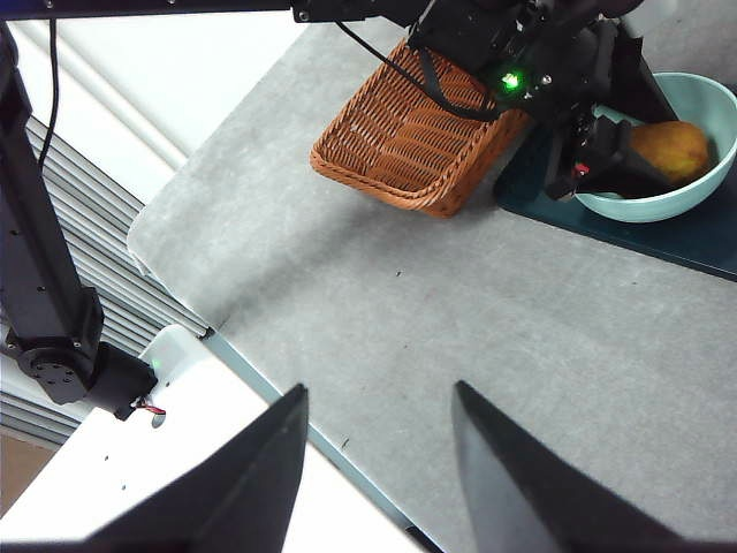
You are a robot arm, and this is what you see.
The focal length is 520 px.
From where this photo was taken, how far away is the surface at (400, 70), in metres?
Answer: Relative to the camera, the surface at (400, 70) sits at a depth of 0.541 metres.
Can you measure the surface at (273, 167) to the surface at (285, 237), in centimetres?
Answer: The distance of the surface at (273, 167) from the surface at (285, 237) is about 13.6 centimetres.
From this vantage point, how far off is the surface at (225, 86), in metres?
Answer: In this image, the depth of the surface at (225, 86) is roughly 1.428 metres.
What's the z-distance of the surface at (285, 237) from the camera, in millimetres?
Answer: From where the picture was taken, the surface at (285, 237) is about 592 millimetres away.
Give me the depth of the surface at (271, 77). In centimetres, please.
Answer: The range from the camera to the surface at (271, 77) is 81.9 centimetres.
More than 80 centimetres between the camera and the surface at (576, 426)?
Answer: nope
